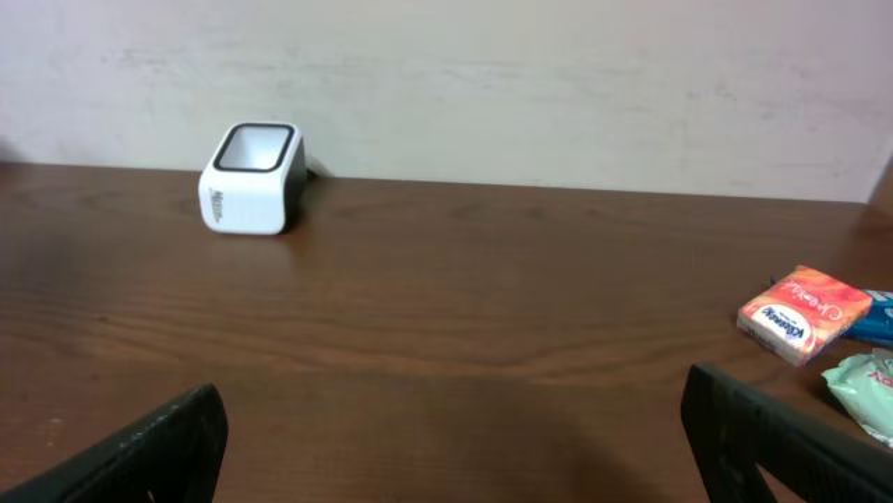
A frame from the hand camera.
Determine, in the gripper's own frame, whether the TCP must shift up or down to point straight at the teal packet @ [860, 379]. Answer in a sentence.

In the tool frame, the vertical direction toward the teal packet @ [860, 379] is down.

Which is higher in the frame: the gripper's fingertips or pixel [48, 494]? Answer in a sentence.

In the frame, the gripper's fingertips appear higher than pixel [48, 494].

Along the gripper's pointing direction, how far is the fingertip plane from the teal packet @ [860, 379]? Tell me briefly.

Close to 15.6 cm.

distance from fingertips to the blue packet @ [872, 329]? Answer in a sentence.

The fingertips are 43.7 cm from the blue packet @ [872, 329].

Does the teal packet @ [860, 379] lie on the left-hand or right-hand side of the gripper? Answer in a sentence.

I'm going with right.

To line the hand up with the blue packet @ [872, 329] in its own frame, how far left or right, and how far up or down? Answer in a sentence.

Aligning the claw with the blue packet @ [872, 329] in the tool frame takes 34.4 cm right and 13.6 cm down.

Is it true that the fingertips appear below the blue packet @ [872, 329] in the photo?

Yes.

